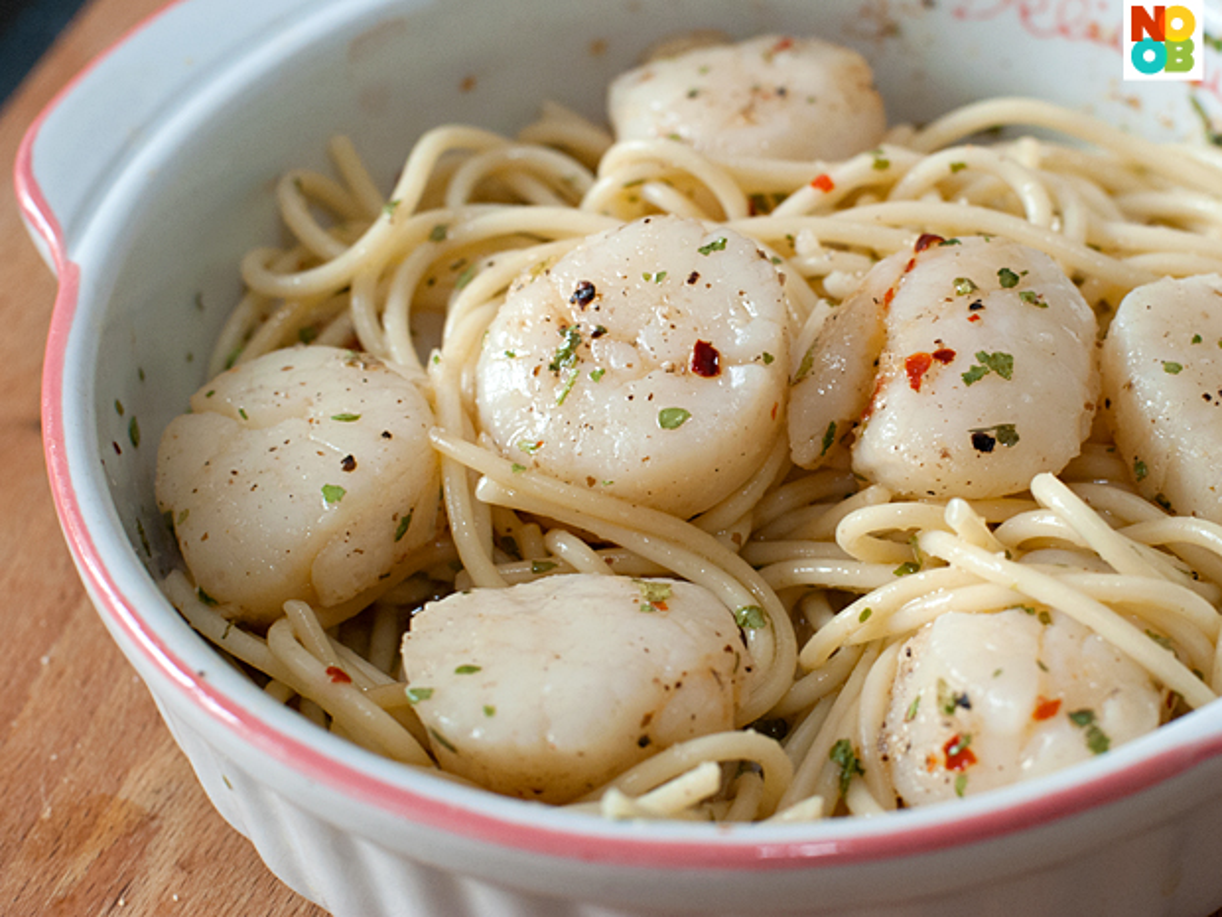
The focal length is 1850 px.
For the log: distance between the scallop @ 572,677 and the strand of pasta @ 627,521? [cm]
About 3 cm, straight-line.
Not the pixel distance, the real one: how far is the spot at 1146,458 from the spot at 1029,665? [cm]
Around 4 cm.
Work out how far the spot at 1146,458 is from the camera's viewpoint. [cm]
I'd say 23 cm.
Am I right that the spot at 146,322 is closer to the camera than the spot at 1029,665, or not? Return a boolean.
false
Could you estimate how far the scallop @ 572,677 is from the camera? [cm]
Depth: 21 cm.
Report the depth value at the strand of pasta @ 627,521. [cm]
Close to 23 cm.
How far is the spot at 931,393 from me, looking through this camera? [cm]
22 cm from the camera.
